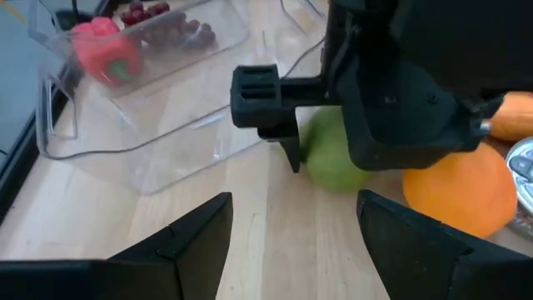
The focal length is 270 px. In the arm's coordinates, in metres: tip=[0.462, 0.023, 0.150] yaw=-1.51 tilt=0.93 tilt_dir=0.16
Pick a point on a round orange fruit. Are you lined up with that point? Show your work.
Round orange fruit: at (462, 187)
Where the gripper would land if lowered vertically: (303, 266)
Offset right in the image ≈ 0.113 m
Offset up in the image ≈ 0.036 m
Image right, in the arm's axes = (cos(yaw), sin(yaw)) = (cos(-1.51), sin(-1.51)) = (0.061, -0.998)
Image up, in the arm's axes = (-sin(yaw), cos(yaw)) = (0.998, 0.061)
Move = offset right * image right + offset up * image up = 0.113 * (0.061, -0.998) + 0.036 * (0.998, 0.061) = (0.043, -0.111) m
Goal = tip + move = (0.462, 0.023) + (0.043, -0.111) = (0.505, -0.088) m
Length of the move = sqrt(0.043^2 + (-0.111)^2) = 0.119 m
Lined up (within 0.02 m)? 0.119 >= 0.02, so no
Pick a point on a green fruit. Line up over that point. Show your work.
Green fruit: at (329, 162)
Where the gripper would land if lowered vertically: (303, 266)
Offset right in the image ≈ 0.026 m
Offset up in the image ≈ 0.067 m
Image right, in the arm's axes = (cos(yaw), sin(yaw)) = (cos(-1.51), sin(-1.51)) = (0.061, -0.998)
Image up, in the arm's axes = (-sin(yaw), cos(yaw)) = (0.998, 0.061)
Move = offset right * image right + offset up * image up = 0.026 * (0.061, -0.998) + 0.067 * (0.998, 0.061) = (0.068, -0.022) m
Goal = tip + move = (0.462, 0.023) + (0.068, -0.022) = (0.530, 0.001) m
Length of the move = sqrt(0.068^2 + (-0.022)^2) = 0.071 m
Lined up already (within 0.02 m)? 0.071 >= 0.02, so no
